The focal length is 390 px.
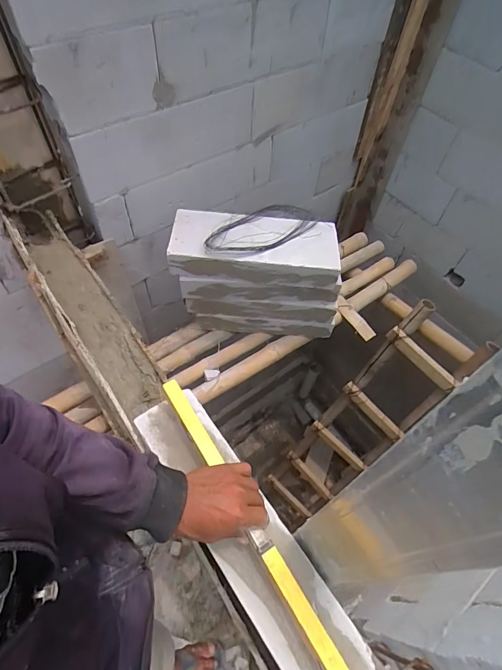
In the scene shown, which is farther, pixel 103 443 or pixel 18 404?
pixel 103 443

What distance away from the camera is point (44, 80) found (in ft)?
3.26

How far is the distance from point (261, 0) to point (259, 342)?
1.06 meters

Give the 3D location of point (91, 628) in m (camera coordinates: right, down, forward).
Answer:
(-0.122, 0.225, 0.297)

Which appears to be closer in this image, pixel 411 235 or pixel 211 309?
pixel 211 309

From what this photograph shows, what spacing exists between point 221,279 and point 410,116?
123.5 centimetres

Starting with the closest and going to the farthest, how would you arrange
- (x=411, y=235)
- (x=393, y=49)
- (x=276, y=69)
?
(x=276, y=69) < (x=393, y=49) < (x=411, y=235)

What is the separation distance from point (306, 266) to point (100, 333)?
0.64 metres

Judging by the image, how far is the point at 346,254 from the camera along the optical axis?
6.144ft

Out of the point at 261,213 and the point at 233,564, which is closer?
the point at 233,564

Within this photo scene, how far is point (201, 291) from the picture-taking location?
1314mm

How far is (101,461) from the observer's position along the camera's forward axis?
39.8cm

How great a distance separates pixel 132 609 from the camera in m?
0.43

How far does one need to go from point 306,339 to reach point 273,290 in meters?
0.31

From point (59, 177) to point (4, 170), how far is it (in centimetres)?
15.3

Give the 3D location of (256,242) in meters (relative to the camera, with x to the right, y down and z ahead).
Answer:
(0.018, -0.284, 1.194)

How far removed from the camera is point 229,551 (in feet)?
1.65

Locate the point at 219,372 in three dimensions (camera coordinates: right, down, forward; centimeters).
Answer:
(-11.9, 14.2, 147.8)

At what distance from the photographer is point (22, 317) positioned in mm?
1326

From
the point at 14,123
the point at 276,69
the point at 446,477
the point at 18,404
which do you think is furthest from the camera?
the point at 276,69

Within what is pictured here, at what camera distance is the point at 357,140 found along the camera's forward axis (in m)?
1.83

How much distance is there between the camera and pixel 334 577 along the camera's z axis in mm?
470

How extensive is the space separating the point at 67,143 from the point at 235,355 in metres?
0.87
